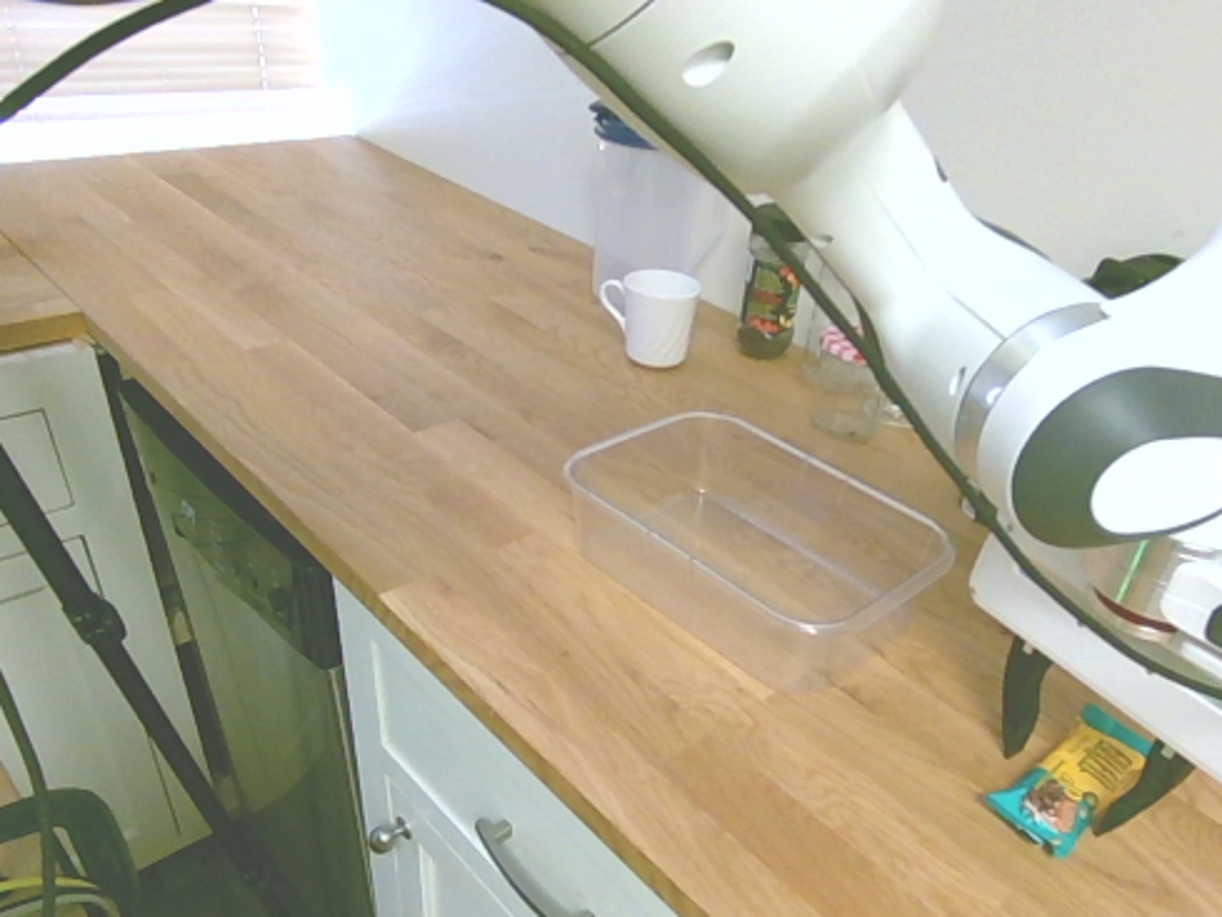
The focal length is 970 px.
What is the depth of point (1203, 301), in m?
0.38
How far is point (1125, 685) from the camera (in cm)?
52.1
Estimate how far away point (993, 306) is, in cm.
41.8
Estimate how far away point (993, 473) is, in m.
0.40
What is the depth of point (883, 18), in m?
0.25
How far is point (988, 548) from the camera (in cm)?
57.3
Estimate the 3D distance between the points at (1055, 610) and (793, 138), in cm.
36.2
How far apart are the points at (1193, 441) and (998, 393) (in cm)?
7.4
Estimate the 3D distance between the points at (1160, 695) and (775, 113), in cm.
38.2
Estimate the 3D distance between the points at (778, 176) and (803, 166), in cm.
0.8
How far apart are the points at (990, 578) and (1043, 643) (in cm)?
4.9
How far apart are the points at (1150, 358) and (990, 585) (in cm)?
22.9
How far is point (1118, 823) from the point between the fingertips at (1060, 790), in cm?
4.9
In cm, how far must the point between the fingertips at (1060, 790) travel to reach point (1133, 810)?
6.0
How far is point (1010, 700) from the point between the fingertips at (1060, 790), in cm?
6.6
